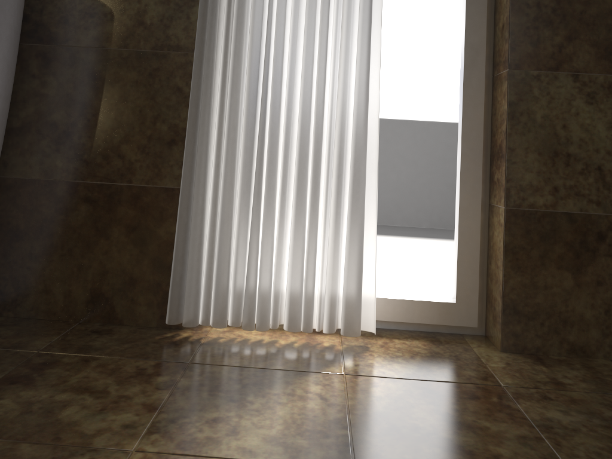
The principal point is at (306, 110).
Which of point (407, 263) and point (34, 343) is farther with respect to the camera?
point (407, 263)

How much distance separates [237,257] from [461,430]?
24.1 inches

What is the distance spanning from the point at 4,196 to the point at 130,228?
1.14 feet

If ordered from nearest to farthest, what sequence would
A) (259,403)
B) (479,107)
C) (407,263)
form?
1. (259,403)
2. (479,107)
3. (407,263)

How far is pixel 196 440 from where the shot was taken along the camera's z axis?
82 centimetres

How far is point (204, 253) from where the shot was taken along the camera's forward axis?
1.32 m

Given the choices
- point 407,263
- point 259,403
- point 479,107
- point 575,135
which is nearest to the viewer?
point 259,403

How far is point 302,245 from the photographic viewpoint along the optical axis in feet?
4.18

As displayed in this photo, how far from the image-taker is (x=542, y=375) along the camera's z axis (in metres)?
1.16

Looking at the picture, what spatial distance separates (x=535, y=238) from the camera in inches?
51.5

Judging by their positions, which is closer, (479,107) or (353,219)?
(353,219)

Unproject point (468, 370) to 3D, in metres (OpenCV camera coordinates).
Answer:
(0.37, 0.58, 1.16)

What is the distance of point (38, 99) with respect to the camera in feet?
4.52

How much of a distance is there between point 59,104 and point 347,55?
77cm

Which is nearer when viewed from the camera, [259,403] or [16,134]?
[259,403]

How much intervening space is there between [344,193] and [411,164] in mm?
2658

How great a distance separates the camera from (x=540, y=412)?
3.22 feet

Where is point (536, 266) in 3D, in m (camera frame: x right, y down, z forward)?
(0.58, 0.39, 1.30)

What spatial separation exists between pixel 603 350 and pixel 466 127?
2.10 ft

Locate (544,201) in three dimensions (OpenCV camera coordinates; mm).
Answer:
(607, 232, 1315)

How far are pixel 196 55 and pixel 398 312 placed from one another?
876 mm

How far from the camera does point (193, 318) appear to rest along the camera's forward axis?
4.10ft

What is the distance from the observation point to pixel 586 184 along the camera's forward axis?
132 cm
